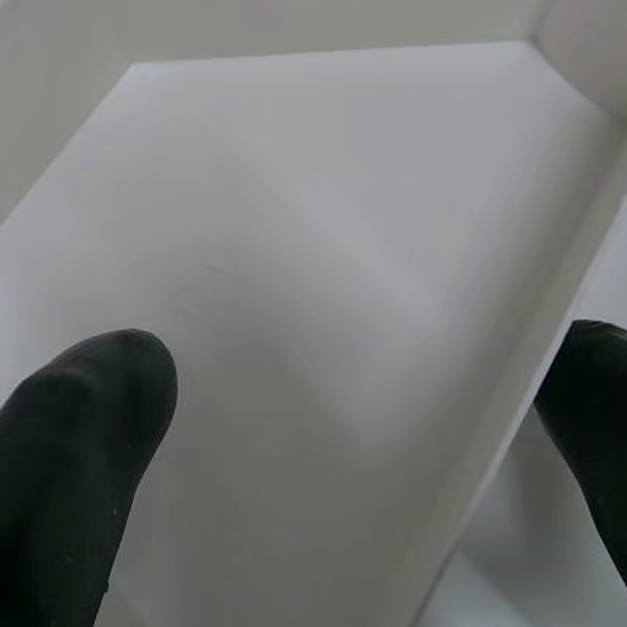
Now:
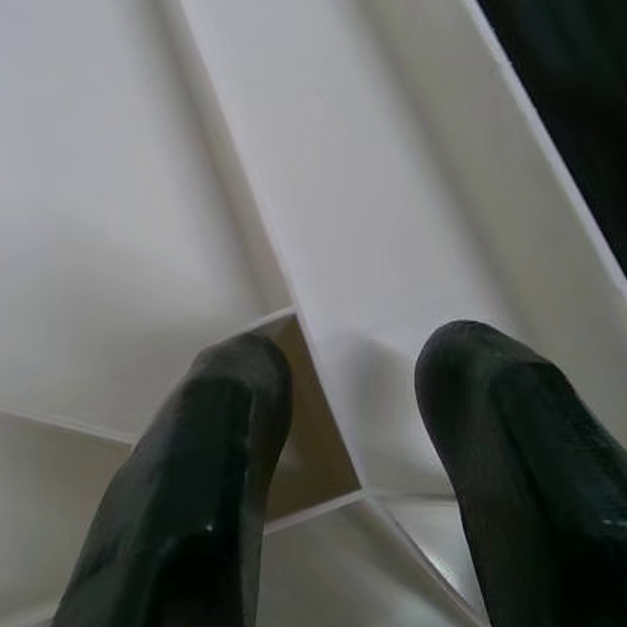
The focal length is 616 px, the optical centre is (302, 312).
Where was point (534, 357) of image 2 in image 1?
on the gripper
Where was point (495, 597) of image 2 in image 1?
on the gripper
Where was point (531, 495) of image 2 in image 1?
on the gripper
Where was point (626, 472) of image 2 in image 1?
on the gripper
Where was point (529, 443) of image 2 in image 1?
on the gripper
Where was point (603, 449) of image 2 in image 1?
on the gripper
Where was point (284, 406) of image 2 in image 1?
on the gripper
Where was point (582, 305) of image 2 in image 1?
out of view
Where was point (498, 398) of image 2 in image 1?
on the gripper
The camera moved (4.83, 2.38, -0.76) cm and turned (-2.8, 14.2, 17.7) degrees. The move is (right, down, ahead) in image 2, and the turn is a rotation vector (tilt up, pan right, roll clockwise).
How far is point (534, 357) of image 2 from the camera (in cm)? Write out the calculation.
Match in image 1: it moves with the camera, so can't triangulate
Depth by eye ≈ 8.0 cm
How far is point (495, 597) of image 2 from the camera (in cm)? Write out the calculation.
Match in image 1: it moves with the camera, so can't triangulate
Depth by eye ≈ 7.3 cm
